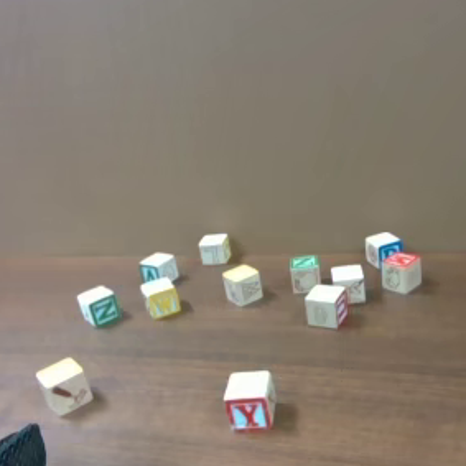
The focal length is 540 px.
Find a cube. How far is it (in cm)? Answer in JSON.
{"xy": [251, 387], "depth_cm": 38.3}
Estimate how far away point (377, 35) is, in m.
0.537
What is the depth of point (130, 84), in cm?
62.9
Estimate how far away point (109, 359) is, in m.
0.499
